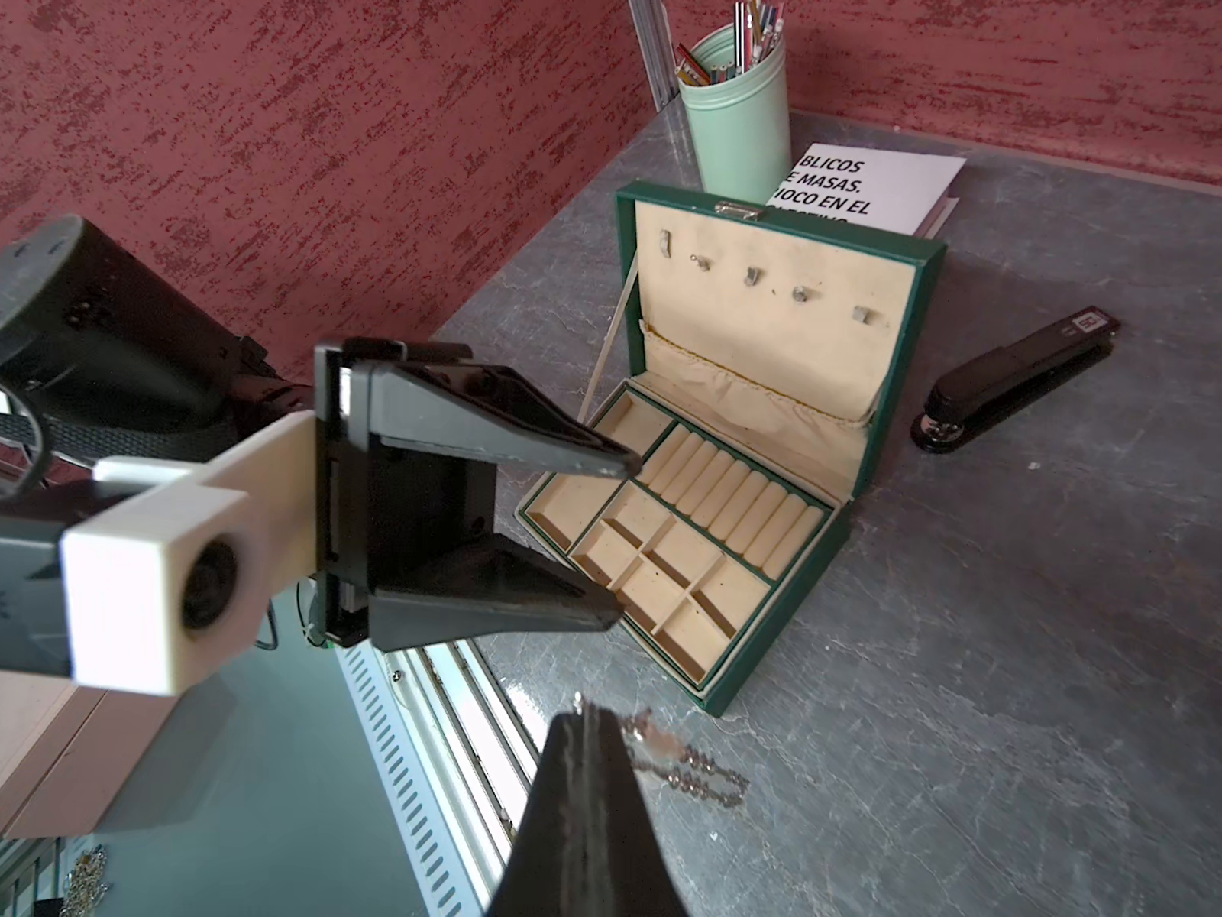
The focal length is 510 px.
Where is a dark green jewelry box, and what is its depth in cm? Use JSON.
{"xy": [772, 319], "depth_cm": 37.1}
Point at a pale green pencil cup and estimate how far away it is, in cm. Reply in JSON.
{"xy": [736, 109], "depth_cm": 52.2}
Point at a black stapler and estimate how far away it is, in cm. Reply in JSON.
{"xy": [1001, 380], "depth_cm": 37.5}
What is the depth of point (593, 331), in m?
0.64
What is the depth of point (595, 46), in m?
0.77
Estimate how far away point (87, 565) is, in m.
0.09
